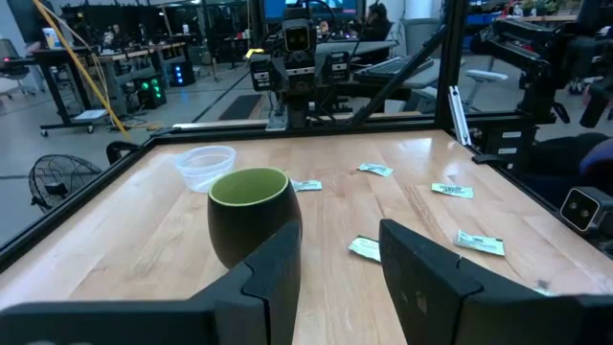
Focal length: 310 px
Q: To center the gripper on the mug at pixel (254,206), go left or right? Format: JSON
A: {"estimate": "left"}
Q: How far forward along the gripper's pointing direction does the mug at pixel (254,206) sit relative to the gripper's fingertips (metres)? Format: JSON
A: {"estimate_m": 0.173}
